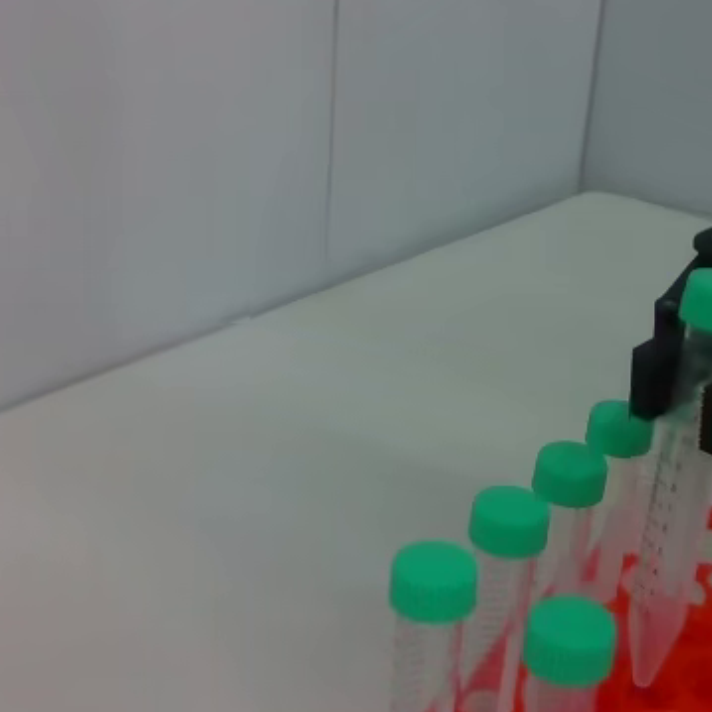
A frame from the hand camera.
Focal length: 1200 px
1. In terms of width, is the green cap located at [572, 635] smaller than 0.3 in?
nope
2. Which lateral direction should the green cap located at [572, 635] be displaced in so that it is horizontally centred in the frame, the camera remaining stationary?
left
